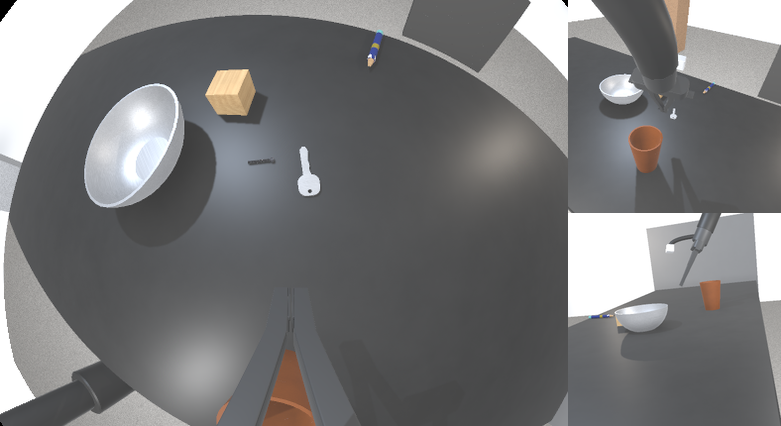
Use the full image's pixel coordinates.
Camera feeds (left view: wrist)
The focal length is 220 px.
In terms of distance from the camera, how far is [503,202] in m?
0.181

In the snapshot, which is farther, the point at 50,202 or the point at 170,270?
the point at 50,202

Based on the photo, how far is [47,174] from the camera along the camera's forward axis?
0.286 metres

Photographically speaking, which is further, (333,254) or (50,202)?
(50,202)

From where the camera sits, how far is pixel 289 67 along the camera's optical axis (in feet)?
0.798

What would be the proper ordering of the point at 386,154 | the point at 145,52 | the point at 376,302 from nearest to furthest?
1. the point at 376,302
2. the point at 386,154
3. the point at 145,52

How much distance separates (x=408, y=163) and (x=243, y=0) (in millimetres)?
2436

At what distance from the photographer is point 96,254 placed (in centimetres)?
22.7

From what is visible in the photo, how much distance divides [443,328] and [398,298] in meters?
0.073

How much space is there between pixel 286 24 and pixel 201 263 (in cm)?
37.4

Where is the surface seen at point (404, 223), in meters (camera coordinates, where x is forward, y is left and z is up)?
(0.194, -0.120, -0.009)

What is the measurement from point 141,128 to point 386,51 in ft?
1.194

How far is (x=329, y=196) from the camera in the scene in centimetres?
20.7

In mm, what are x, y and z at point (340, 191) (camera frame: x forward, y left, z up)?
(206, -55, 21)

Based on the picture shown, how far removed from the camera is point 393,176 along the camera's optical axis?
203 mm

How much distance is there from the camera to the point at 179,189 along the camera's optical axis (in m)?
0.226

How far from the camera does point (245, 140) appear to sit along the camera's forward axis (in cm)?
22.8
